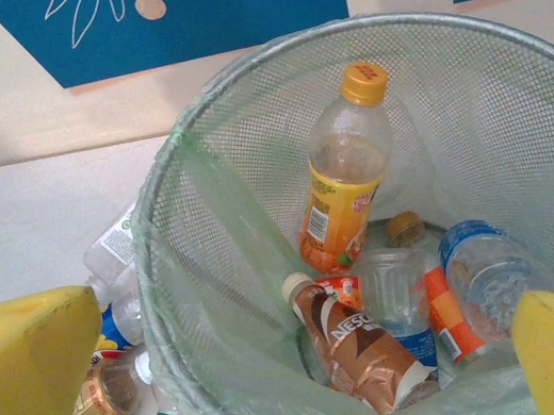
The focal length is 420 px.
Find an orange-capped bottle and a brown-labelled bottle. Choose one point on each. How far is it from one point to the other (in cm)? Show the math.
Orange-capped bottle: pixel (339, 181), depth ≈ 31.6 cm
Brown-labelled bottle: pixel (355, 341), depth ≈ 31.1 cm
Offset in the image plane ≈ 12.0 cm
Depth offset = 31.6 - 31.1 = 0.5 cm
Total distance = √(offset in the image plane² + depth offset²) = √(12.0² + 0.5²) = 12.0 cm
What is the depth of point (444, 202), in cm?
40.7
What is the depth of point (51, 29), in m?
0.515
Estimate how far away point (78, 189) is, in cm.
65.4
